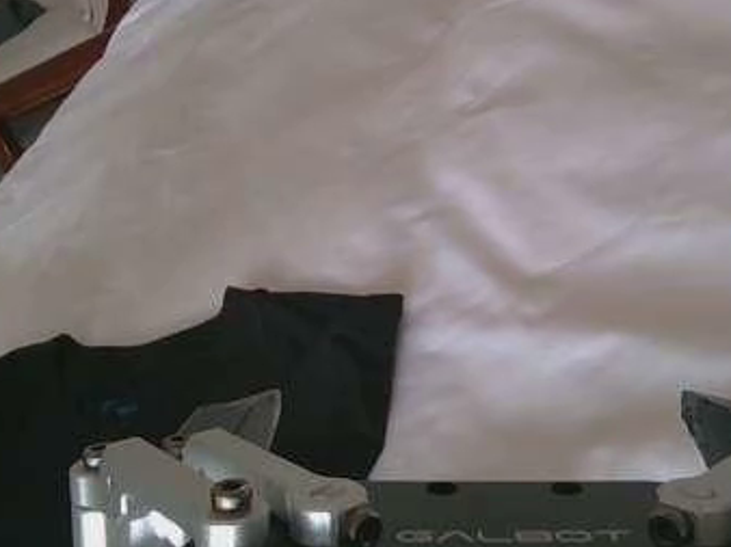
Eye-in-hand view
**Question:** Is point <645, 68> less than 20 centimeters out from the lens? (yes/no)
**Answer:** no

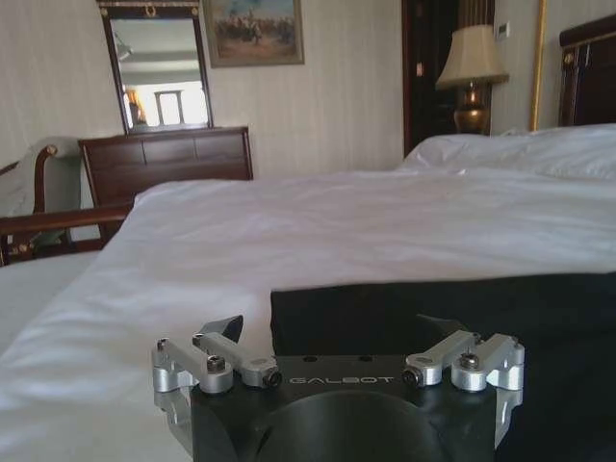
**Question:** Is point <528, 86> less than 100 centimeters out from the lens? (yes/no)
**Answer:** no

